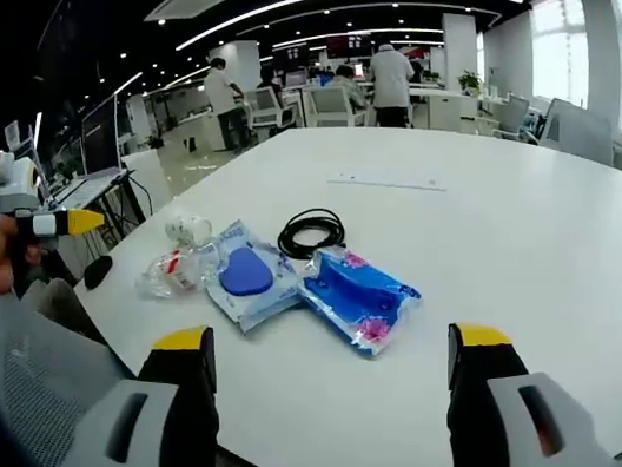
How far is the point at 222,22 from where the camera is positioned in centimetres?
367.0

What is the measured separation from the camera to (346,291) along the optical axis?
0.948 ft

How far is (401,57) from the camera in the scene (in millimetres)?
2031

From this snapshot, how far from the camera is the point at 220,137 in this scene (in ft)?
12.680

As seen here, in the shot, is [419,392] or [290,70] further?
[290,70]

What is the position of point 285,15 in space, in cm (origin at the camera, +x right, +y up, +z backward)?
(-68.1, 475.9, -391.3)

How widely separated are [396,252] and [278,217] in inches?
9.63

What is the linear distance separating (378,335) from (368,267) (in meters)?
0.102

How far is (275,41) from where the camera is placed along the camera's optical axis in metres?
4.988

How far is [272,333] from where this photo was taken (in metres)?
0.281

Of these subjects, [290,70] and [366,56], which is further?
[290,70]

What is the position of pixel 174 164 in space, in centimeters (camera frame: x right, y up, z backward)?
(-258.8, 126.0, -407.4)

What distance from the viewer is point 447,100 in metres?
2.348

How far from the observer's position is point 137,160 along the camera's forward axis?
5.357 feet

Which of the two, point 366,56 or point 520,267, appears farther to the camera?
point 366,56

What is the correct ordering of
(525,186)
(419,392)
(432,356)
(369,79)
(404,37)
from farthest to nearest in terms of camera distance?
1. (404,37)
2. (369,79)
3. (525,186)
4. (432,356)
5. (419,392)

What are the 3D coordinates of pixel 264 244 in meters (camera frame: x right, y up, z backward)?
(-0.078, -0.019, -0.411)

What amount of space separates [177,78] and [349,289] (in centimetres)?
706.9

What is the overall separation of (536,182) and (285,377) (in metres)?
0.752

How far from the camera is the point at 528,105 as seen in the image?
4.783 ft

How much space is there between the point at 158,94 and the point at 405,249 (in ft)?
22.050

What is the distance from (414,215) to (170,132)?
605.0cm

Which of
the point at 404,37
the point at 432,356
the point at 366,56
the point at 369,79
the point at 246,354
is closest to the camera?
the point at 432,356
